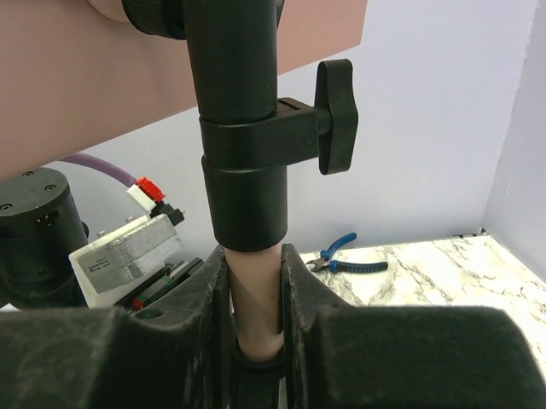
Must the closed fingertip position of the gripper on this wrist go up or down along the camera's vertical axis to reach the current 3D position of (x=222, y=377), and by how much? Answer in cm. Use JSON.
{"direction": "down", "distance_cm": 3.2}

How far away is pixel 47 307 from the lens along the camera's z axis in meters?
0.24

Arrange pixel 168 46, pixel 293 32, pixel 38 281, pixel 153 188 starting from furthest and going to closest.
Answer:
pixel 38 281 → pixel 153 188 → pixel 293 32 → pixel 168 46

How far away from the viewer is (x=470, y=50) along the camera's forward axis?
0.56 meters

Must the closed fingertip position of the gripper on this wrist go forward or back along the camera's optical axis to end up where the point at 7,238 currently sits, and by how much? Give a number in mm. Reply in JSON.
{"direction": "forward", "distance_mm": 55}

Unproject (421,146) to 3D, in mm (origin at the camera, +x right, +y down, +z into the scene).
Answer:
(282, -117, 646)

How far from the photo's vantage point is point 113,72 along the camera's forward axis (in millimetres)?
111

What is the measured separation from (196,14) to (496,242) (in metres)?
0.78

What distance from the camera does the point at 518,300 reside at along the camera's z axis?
548mm

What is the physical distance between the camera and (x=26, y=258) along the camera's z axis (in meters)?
0.21

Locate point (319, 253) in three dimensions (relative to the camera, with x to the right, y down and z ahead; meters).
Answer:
(0.092, 0.098, 0.703)

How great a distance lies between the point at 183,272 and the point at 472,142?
630mm

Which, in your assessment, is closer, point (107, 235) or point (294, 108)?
point (294, 108)

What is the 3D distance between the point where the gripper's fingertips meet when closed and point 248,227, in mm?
50

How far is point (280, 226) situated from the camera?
10.7 cm

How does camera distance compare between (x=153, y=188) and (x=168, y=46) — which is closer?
(x=168, y=46)

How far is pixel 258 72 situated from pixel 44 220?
19.3cm

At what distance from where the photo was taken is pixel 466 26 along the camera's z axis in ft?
1.79

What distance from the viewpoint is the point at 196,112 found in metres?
0.59

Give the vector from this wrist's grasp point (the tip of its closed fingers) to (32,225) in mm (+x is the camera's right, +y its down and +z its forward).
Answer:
(-145, -8, 55)

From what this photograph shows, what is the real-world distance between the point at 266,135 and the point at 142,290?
181 millimetres

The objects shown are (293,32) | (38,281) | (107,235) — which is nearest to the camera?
(293,32)

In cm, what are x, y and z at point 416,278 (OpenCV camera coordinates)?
(26.0, 13.2, 61.4)

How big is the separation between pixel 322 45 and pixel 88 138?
123 millimetres

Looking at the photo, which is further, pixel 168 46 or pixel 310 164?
pixel 310 164

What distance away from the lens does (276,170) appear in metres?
0.10
